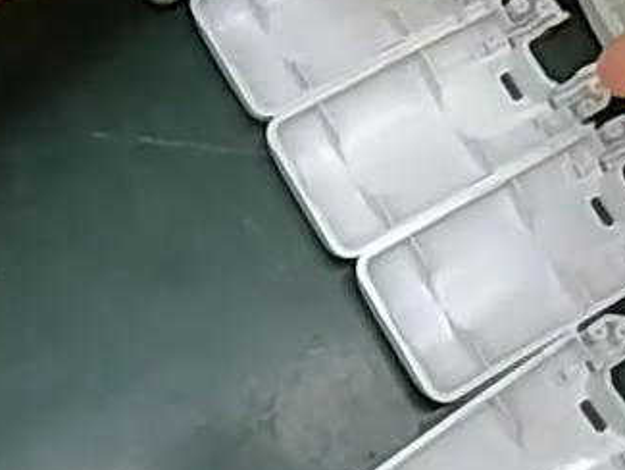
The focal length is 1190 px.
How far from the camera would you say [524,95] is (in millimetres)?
351

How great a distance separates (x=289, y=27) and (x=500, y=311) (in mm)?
103

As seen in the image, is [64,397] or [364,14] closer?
[64,397]

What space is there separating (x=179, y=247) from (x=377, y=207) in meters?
0.058

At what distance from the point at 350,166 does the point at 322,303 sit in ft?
0.131

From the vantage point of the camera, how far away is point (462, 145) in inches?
13.64

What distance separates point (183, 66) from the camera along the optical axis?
1.117 feet

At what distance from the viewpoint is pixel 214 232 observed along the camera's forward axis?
335 mm

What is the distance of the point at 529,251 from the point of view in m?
0.338

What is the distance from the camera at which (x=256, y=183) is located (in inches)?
13.30

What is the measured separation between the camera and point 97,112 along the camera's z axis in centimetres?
33.8

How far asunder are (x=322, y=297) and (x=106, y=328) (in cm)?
6.0

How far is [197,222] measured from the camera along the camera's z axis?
33.5 cm

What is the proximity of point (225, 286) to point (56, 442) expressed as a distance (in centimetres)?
6.1

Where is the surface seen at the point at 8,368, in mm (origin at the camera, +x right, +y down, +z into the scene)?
(-82, 36, 324)

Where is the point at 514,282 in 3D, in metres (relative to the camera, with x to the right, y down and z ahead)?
(0.056, 0.013, 0.337)

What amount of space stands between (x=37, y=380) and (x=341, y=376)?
0.271 feet

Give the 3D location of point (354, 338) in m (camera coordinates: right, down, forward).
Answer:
(0.012, 0.028, 0.333)

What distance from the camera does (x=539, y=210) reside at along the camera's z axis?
0.341 meters
